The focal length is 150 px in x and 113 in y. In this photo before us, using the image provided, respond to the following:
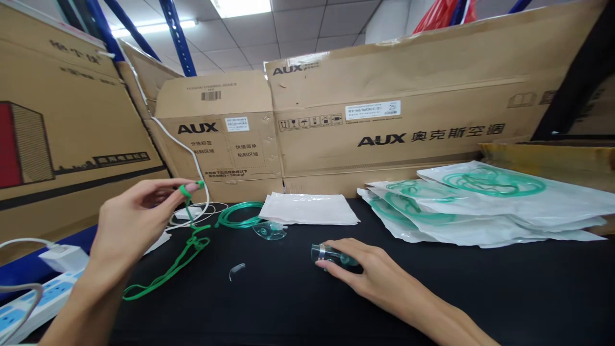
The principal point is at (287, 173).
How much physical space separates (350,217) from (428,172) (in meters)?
0.300

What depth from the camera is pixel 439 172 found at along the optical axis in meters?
0.439

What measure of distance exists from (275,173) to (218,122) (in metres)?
0.258

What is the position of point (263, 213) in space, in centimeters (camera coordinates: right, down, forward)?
(-6.5, 14.2, 40.8)

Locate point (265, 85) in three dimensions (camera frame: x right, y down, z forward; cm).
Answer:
(-6.4, -33.7, 43.5)

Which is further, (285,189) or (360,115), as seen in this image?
(285,189)

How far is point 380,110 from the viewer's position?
408 millimetres

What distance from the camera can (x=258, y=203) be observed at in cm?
48.6

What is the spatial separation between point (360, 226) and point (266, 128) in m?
0.426

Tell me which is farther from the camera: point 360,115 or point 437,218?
point 360,115

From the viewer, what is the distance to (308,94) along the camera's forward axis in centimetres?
42.0

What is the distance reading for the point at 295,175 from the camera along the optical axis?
1.636ft

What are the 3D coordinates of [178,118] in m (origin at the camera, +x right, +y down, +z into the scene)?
(-0.318, -0.213, 0.440)

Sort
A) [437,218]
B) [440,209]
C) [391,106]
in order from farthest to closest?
[391,106] > [437,218] > [440,209]

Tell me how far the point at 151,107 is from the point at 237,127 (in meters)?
0.267

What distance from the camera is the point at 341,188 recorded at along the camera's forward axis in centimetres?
51.7

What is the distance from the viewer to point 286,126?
0.445 m

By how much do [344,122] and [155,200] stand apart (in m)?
0.472

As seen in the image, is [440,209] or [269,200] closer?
[440,209]

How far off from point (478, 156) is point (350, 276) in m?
0.593

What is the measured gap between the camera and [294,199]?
1.660 feet

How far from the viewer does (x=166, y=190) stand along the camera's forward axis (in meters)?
0.232

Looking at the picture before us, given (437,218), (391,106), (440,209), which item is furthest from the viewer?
(391,106)
